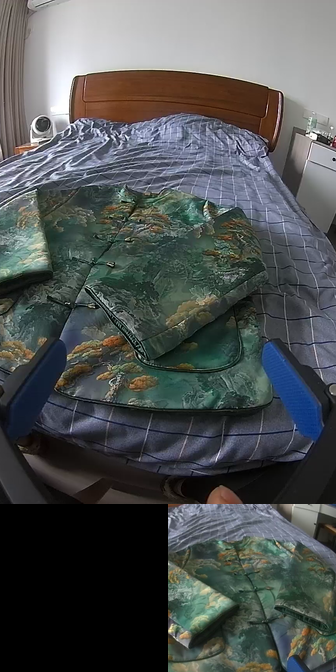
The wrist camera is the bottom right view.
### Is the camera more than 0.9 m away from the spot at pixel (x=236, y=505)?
yes

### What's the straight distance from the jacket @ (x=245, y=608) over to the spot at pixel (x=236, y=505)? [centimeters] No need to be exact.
142 cm

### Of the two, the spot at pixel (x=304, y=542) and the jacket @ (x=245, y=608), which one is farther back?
the spot at pixel (x=304, y=542)

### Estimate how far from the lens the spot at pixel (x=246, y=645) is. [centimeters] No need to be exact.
26 cm

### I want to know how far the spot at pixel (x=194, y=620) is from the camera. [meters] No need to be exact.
0.26 m

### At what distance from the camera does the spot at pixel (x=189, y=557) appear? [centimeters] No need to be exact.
50 cm

